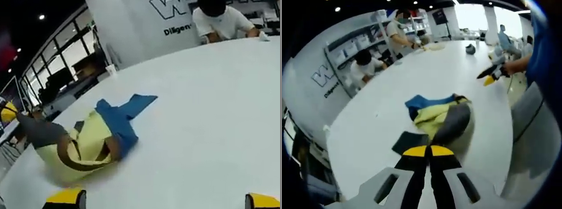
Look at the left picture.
Distance, the surface at (216,194) to the counter located at (246,116) (centimetres)? No need to be exact. Reply in plain English.

Somewhere around 14 cm.

Now find how far the surface at (184,46) is from the surface at (215,98). [centimetres] No need to be exact. Reply in plain English.

About 253 cm, straight-line.

What's the additional depth of the surface at (215,98) compared with the counter located at (246,116) (centimetres)? No need to be exact. Reply in plain English.

By about 9 cm.

between the surface at (188,119) and the surface at (184,46) which is further from camera
Reply in plain English.

The surface at (184,46) lies farther out.

How far from the camera would you say the surface at (44,55) is (centimetres)? No need to be exact. Reply in plain English.

Its depth is about 443 cm.

In terms of distance to the camera, which is greater: the surface at (142,66) or the surface at (216,194)? Reply in plain English.

That would be the surface at (142,66).

